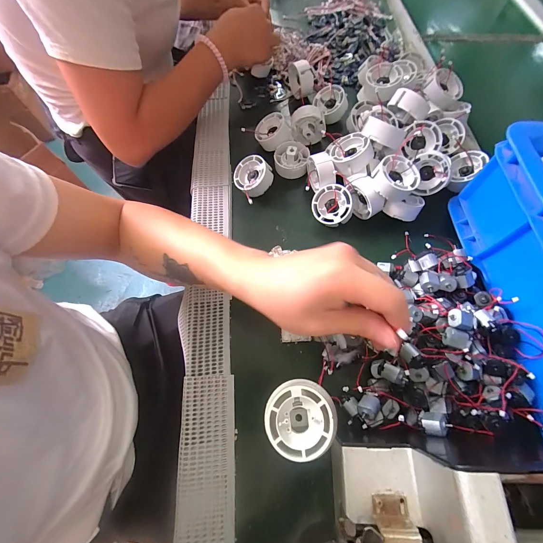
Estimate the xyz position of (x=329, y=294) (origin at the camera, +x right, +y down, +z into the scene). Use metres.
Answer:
(0.042, 0.016, 0.193)

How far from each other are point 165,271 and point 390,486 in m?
0.285

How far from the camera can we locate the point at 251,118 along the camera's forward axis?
49.0 cm

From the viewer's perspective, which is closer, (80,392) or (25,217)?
(25,217)

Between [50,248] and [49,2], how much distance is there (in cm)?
26.0

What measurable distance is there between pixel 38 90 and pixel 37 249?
36.6 centimetres

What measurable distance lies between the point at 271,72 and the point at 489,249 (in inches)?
18.76

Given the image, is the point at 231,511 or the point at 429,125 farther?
the point at 429,125

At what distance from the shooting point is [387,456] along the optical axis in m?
0.217

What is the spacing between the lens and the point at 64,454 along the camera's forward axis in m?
0.274

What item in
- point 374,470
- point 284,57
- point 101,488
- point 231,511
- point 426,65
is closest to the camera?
point 374,470

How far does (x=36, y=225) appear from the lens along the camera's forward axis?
0.810ft

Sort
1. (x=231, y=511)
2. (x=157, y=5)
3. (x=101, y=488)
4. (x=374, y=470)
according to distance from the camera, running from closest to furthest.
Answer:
(x=374, y=470)
(x=231, y=511)
(x=101, y=488)
(x=157, y=5)

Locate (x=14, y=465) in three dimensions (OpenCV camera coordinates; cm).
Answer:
(-20.6, 15.6, 22.8)

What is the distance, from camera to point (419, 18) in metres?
1.105

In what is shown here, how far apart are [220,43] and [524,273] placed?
57.0 centimetres

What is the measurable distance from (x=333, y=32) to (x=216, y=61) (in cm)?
29.6

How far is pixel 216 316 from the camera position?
0.353 m

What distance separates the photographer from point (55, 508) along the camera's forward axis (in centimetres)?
26.7

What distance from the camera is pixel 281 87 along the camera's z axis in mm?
511

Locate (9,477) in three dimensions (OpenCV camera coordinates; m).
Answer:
(-0.206, 0.162, 0.223)

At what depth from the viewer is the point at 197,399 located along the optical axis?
0.310 m

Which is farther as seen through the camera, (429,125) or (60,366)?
(429,125)
